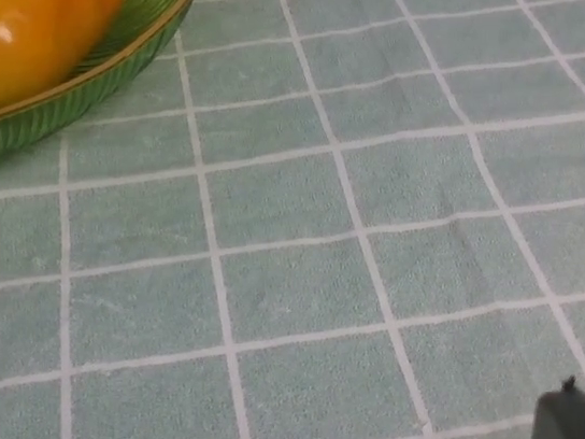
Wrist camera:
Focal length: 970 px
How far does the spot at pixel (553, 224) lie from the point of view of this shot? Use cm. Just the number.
31.2
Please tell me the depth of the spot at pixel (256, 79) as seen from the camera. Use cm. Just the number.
38.2
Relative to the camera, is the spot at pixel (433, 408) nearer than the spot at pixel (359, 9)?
yes
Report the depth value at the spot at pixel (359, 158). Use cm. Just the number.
34.1
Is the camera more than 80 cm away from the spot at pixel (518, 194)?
no
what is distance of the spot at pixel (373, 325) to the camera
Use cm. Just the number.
28.4
